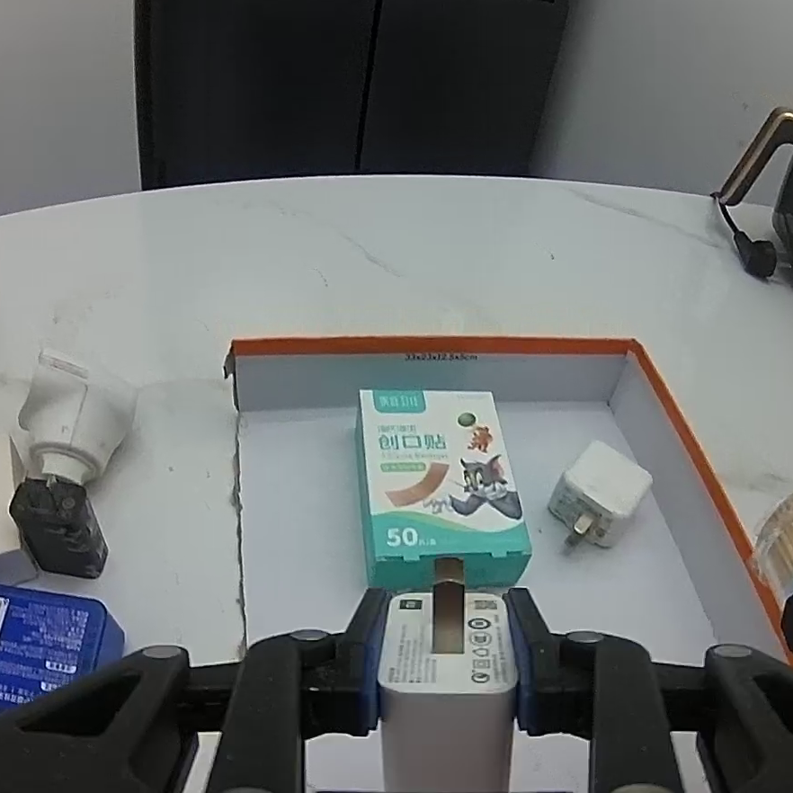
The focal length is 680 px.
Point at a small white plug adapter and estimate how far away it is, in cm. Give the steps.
Location: (600, 491)
Edge pixels: (561, 476), (630, 519)
Size in the image = √((630 - 561)² + (519 - 476)²) = 81 px
Actual size ≈ 4.1 cm
Depth = focal length × actual size / size in the image = 680 × 4.1 / 81 = 34.4 cm
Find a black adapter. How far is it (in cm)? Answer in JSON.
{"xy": [60, 527], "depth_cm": 24.8}
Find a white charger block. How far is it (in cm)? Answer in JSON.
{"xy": [449, 680], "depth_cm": 11.1}
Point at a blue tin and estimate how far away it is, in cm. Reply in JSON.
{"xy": [15, 648], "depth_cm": 21.7}
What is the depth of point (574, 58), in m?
1.277
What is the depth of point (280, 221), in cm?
49.8
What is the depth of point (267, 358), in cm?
33.6
